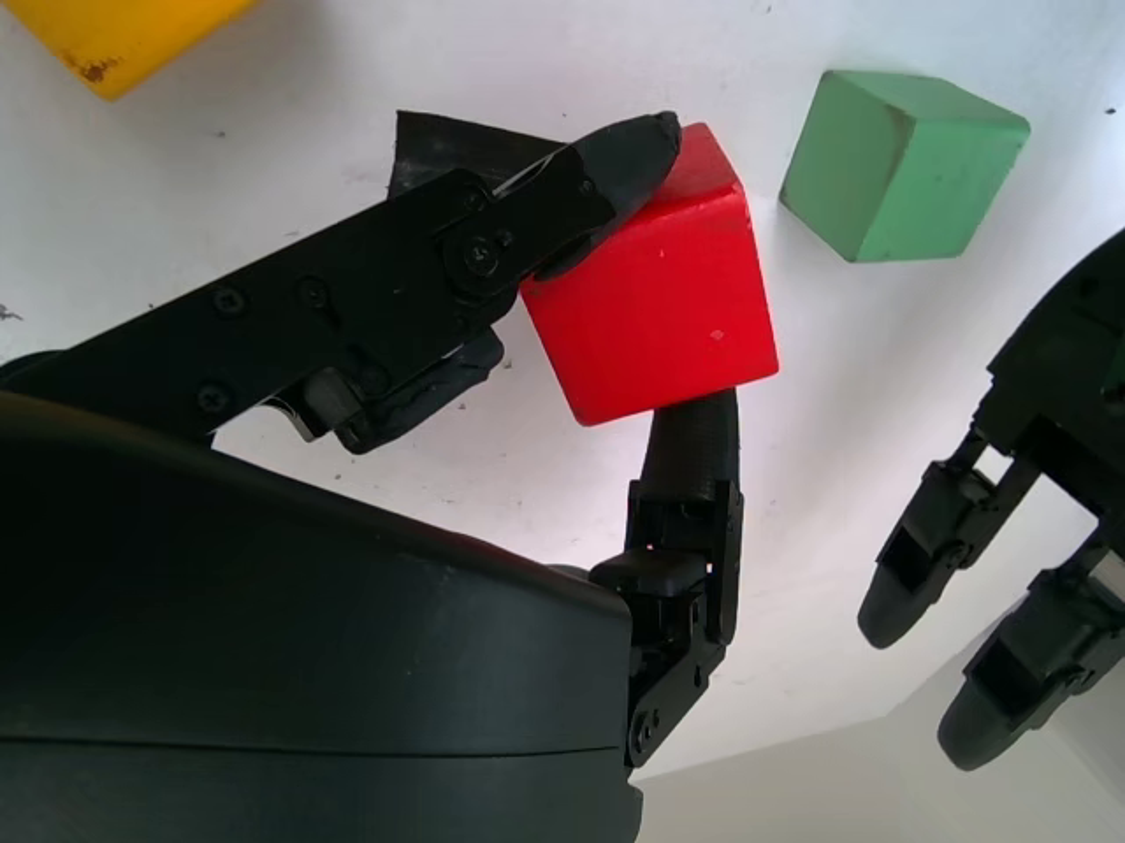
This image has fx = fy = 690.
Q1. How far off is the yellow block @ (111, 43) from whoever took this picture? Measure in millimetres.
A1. About 118 millimetres.

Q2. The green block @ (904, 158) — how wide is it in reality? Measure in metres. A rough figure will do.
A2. About 0.07 metres.

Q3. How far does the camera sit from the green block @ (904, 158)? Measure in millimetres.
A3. About 203 millimetres.

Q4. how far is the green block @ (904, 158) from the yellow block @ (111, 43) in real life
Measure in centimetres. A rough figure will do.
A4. About 20 centimetres.

